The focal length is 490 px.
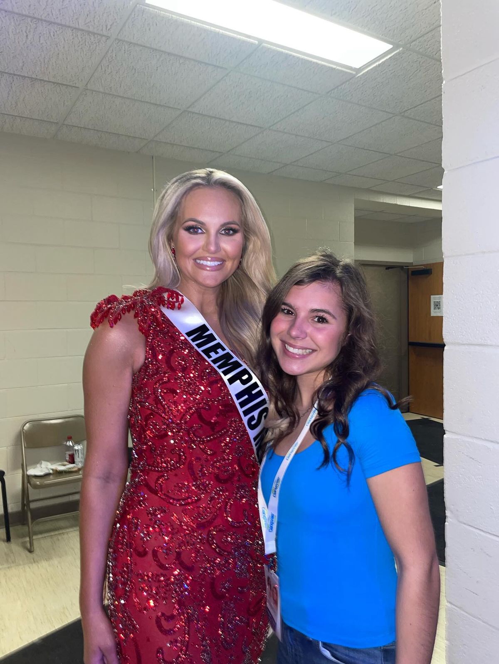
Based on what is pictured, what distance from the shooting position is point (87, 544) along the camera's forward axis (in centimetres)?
110

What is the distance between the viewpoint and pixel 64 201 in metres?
3.59

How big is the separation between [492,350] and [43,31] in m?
2.24

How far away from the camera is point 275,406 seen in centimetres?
120

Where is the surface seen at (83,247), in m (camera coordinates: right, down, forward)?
(-1.24, -0.63, 3.68)

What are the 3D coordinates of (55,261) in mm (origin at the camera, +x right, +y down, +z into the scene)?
(-1409, -515, 3580)

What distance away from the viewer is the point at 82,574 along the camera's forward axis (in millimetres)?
1110

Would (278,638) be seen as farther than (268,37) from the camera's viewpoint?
No

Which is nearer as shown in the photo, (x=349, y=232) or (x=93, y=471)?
(x=93, y=471)

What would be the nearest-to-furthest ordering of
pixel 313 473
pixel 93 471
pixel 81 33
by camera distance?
pixel 313 473, pixel 93 471, pixel 81 33

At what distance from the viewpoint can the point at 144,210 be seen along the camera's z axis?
155 inches

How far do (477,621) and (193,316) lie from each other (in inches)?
38.3

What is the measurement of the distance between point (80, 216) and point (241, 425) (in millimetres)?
2988

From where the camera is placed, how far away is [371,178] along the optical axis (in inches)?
183

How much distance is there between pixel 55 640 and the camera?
222 cm

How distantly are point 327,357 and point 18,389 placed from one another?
3066 mm

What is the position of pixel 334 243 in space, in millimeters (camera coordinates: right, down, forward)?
(848, -890, 4941)

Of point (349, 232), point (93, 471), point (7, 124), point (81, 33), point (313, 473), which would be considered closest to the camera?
point (313, 473)

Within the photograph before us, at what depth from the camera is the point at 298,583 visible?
0.96 meters

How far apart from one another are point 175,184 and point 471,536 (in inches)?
43.5

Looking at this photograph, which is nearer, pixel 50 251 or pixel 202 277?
pixel 202 277

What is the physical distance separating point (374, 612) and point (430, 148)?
370 cm

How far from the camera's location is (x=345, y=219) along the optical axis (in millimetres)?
4992
